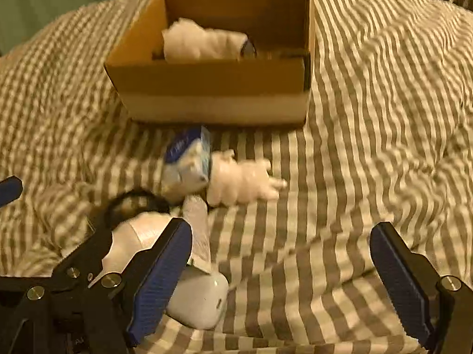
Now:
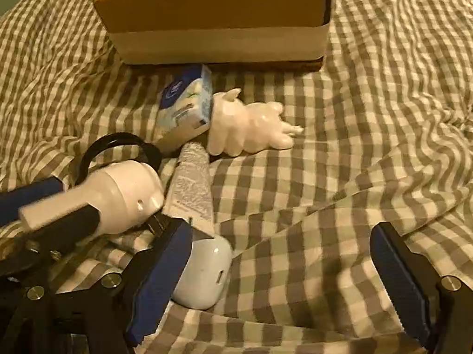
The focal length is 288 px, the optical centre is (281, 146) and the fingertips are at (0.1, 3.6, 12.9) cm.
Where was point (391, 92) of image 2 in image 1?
[365, 147]
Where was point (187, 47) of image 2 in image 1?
[187, 110]
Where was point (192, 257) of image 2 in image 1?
[197, 288]
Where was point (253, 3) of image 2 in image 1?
[243, 77]
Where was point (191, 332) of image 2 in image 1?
[197, 346]
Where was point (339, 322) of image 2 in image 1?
[313, 337]
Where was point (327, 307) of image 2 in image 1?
[303, 326]
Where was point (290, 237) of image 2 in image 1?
[274, 273]
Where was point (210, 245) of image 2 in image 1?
[210, 279]
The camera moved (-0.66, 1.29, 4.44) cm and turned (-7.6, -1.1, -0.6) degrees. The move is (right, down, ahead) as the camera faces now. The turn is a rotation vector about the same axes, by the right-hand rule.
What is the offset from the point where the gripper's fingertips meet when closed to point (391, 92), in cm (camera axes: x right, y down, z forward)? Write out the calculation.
In image 1: (365, 147)
Lens distortion: too large to triangulate
Estimated depth ≈ 25.5 cm
Right of the camera ≈ 10.4 cm
Down from the camera ≈ -5.1 cm
Offset = (right, down, depth) - fingertips = (10.4, -5.1, 25.5) - (0.1, 3.6, 12.9) = (10.3, -8.7, 12.6) cm
Between the fingers? no
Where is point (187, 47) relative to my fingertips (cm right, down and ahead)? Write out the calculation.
In image 1: (187, 110)
Lens distortion: too large to triangulate
Estimated depth ≈ 24.2 cm
Right of the camera ≈ -8.6 cm
Down from the camera ≈ -9.1 cm
Offset = (right, down, depth) - fingertips = (-8.6, -9.1, 24.2) - (0.1, 3.6, 12.9) = (-8.7, -12.7, 11.3) cm
Between the fingers? no
